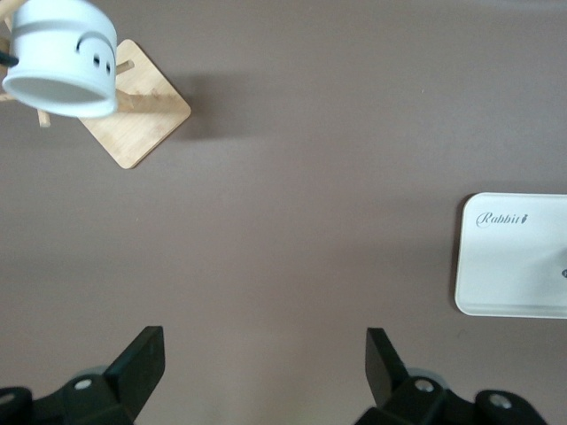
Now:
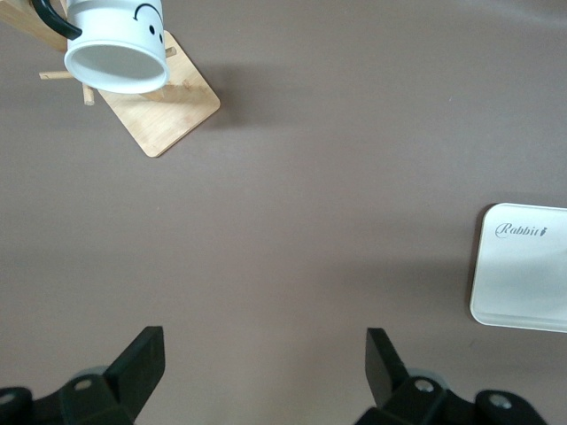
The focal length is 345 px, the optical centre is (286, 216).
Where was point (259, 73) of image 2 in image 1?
[227, 76]
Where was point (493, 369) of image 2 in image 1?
[481, 358]
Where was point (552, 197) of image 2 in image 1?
[531, 183]
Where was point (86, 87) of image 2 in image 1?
[39, 109]
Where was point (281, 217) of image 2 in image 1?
[260, 220]
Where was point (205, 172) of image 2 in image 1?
[181, 180]
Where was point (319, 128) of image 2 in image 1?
[292, 129]
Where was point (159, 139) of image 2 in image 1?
[132, 150]
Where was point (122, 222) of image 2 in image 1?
[102, 235]
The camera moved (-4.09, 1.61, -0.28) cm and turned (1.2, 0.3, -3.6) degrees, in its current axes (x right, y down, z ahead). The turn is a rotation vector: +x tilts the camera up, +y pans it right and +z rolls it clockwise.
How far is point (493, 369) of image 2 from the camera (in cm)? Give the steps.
In image 1: (481, 358)
Lens distortion: small
With the camera's turn undone = (481, 358) rotated by (-1.2, -0.3, 3.6) degrees = (471, 378)
Disparity in x = 471 - 493 = -22 px
Pixels from centre = 471 - 286 = 185 px
Depth = (focal length · move right - pixels from centre · move ahead) / disparity = (345 · (-4.09) - 185 · (-0.28)) / (-22) = (-1411.05 - (-51.8)) / (-22) = -1359.25 / (-22) = 61.8 cm
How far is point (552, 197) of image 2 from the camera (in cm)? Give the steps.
In image 1: (531, 183)
Lens distortion: small
With the camera's turn undone = (531, 183) rotated by (-1.2, -0.3, 3.6) degrees = (529, 206)
Disparity in x = 529 - 552 = -23 px
Pixels from centre = 529 - 286 = 243 px
Depth = (focal length · move right - pixels from centre · move ahead) / disparity = (345 · (-4.09) - 243 · (-0.28)) / (-23) = (-1411.05 - (-68.04)) / (-23) = -1343.01 / (-23) = 58.4 cm
